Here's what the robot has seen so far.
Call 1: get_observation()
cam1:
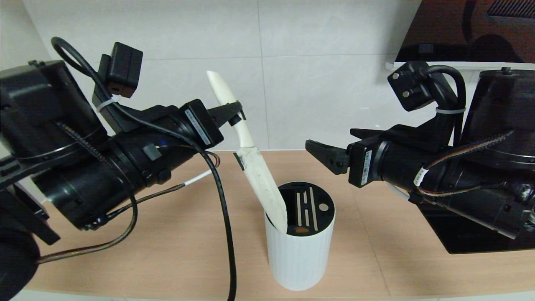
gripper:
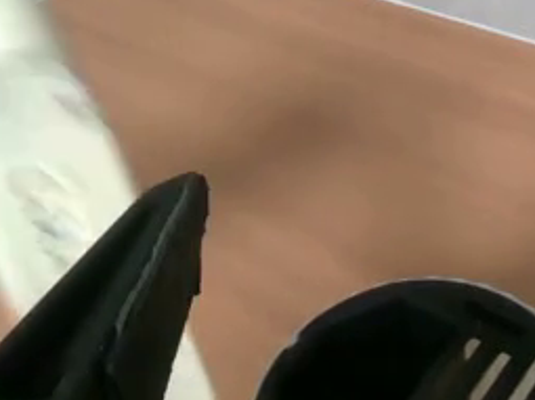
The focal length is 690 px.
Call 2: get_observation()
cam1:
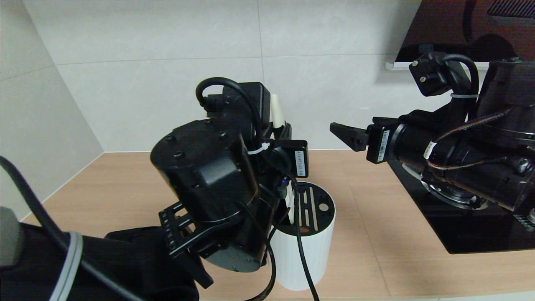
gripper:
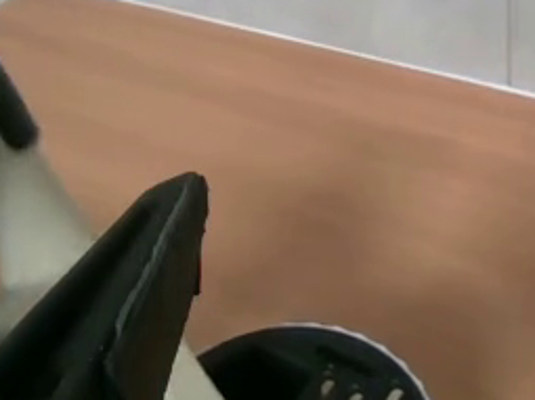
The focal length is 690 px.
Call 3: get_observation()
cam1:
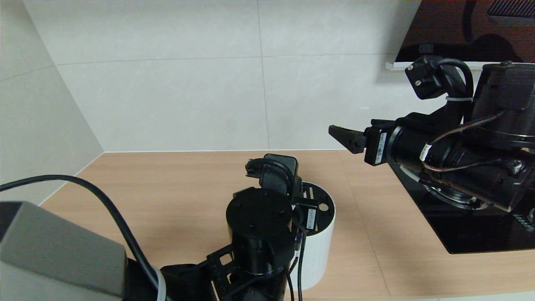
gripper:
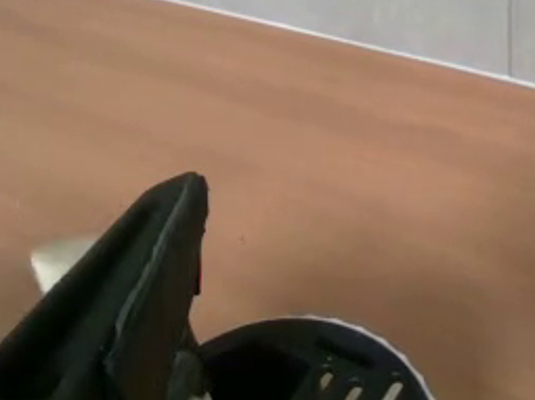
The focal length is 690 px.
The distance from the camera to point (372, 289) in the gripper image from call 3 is 570 millimetres.
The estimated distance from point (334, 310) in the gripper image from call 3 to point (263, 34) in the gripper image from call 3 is 465 millimetres.
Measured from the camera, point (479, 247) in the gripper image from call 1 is 568 millimetres away.
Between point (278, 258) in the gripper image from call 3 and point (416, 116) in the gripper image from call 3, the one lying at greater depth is point (416, 116) in the gripper image from call 3.
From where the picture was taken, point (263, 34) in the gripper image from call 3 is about 909 millimetres away.
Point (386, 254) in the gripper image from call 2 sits 607 millimetres from the camera.
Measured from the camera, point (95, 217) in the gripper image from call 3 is 727 millimetres away.
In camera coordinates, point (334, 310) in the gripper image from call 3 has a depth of 563 millimetres.
